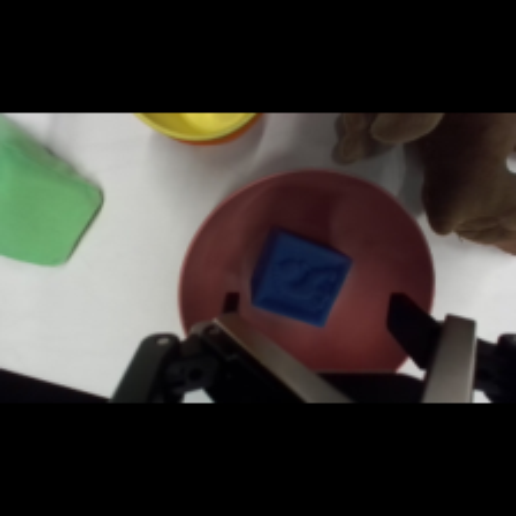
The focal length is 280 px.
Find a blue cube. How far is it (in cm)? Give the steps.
Position in the image: (300, 277)
Endpoints: (284, 315), (313, 240)
Apparent span = √((313 - 284)² + (315 - 240)²) = 80 px
Real span ≈ 6.3 cm
Depth = focal length × real span / apparent span = 280 × 6.3 / 80 = 22.1 cm
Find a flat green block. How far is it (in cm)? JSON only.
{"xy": [44, 210], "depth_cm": 20.2}
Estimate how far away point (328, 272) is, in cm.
21.2
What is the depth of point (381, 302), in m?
0.237
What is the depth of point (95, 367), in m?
0.266
